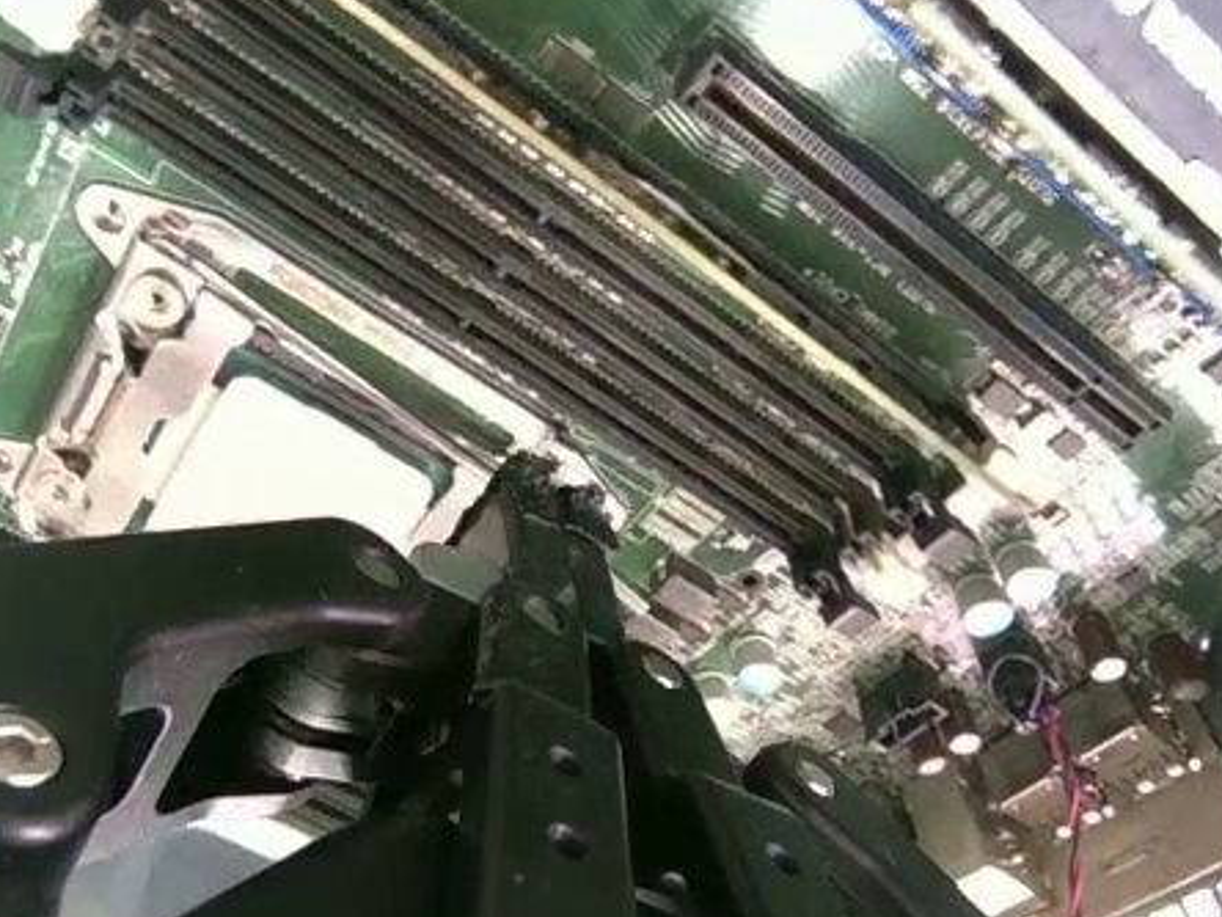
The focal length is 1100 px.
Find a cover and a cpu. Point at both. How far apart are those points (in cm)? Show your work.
Cover: pixel (174, 375), depth: about 17.5 cm
Cpu: pixel (284, 447), depth: about 18.1 cm
Difference across the image: about 2.0 cm
Depth difference = 18.1 - 17.5 = 0.6 cm
Total distance = sqrt(difference across the image^2 + depth difference^2) = sqrt(2.0^2 + 0.6^2) = 2.1 cm
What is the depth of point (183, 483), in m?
0.188
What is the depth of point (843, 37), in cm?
14.0
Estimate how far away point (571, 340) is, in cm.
16.9
